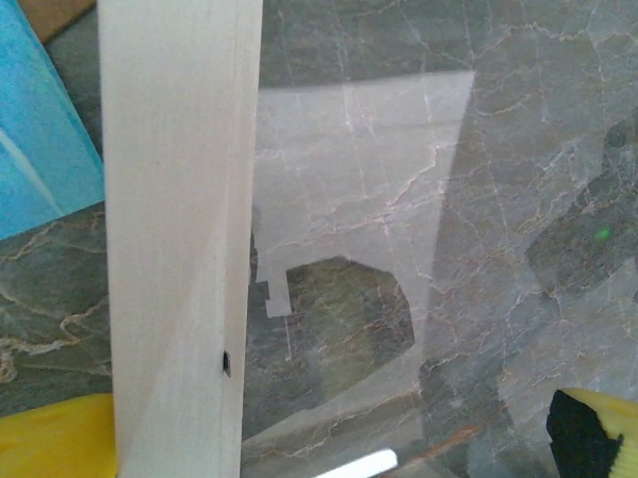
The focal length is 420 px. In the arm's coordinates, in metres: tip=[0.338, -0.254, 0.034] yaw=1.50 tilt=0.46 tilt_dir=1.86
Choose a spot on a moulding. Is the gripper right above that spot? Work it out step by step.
Moulding: pixel (182, 257)
Going straight down, the gripper lands at: (308, 366)
Gap right in the image ≈ -0.029 m
Gap up in the image ≈ 0.042 m
Image right, in the arm's axes = (cos(yaw), sin(yaw)) = (cos(1.50), sin(1.50)) = (0.071, 0.997)
Image up, in the arm's axes = (-sin(yaw), cos(yaw)) = (-0.997, 0.071)
Move = gap right × image right + gap up × image up = -0.029 × (0.071, 0.997) + 0.042 × (-0.997, 0.071) = (-0.044, -0.026) m
New position = tip + move = (0.338, -0.254) + (-0.044, -0.026) = (0.294, -0.280) m
Length of the move = √((-0.044)² + (-0.026)²) = 0.051 m
Lined up (within 0.02 m)? 0.051 ≥ 0.02, so no
